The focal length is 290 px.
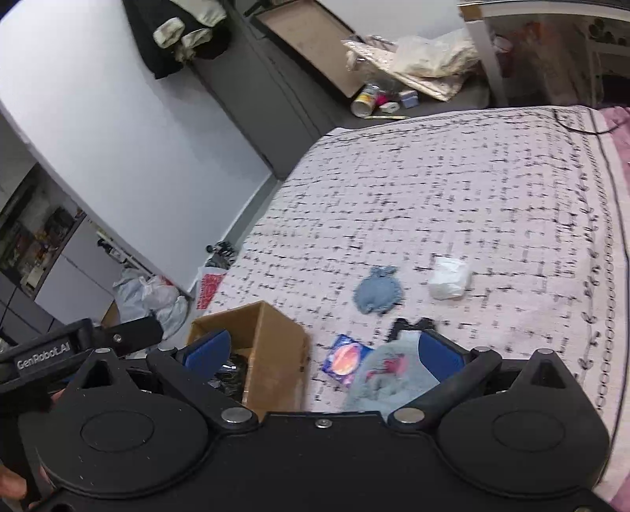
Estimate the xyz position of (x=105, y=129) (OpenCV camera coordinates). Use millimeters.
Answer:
(-1007, -603, 978)

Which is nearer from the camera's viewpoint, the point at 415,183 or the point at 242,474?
the point at 242,474

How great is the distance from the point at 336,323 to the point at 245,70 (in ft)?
4.42

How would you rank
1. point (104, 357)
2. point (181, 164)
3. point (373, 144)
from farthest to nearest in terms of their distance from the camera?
point (181, 164) > point (373, 144) > point (104, 357)

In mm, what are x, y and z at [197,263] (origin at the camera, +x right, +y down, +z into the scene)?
(-667, 16, 1458)

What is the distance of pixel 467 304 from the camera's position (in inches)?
11.25

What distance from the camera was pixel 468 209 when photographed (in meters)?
0.36

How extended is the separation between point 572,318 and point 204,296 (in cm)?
131.1

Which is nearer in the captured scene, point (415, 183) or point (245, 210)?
point (415, 183)

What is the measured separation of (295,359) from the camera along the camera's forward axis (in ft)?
1.10

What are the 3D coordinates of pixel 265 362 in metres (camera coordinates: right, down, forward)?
(-0.062, 0.108, 0.295)

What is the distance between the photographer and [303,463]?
4.4 centimetres

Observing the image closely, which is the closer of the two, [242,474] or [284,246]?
[242,474]

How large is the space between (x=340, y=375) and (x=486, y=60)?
0.69 m

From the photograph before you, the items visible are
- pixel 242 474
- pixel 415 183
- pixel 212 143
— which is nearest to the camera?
pixel 242 474

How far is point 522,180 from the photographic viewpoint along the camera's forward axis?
332 mm

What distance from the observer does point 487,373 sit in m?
0.07

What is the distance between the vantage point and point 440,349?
0.11 m

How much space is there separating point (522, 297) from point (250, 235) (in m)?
0.53

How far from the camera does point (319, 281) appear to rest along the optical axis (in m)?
0.43

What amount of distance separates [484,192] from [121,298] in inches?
66.89

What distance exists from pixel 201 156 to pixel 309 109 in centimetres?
62.2

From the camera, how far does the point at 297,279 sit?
47.1cm
